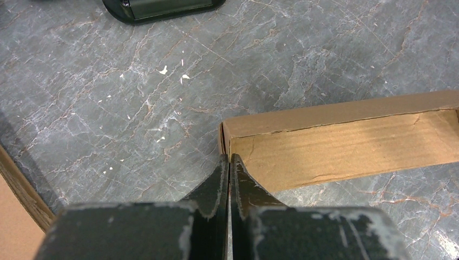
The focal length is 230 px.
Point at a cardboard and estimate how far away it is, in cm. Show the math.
Location: (303, 146)
Edges: (337, 103), (347, 179)
Size in pixels = √((347 − 337)² + (179 − 103)²) = 77 px
True size ≈ 5.3 cm
Distance from the camera = focal length × true size / size in pixels = 230 × 5.3 / 77 = 15.8 cm
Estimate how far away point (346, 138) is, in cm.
16.0
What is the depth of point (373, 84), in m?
0.275
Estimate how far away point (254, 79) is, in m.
0.267
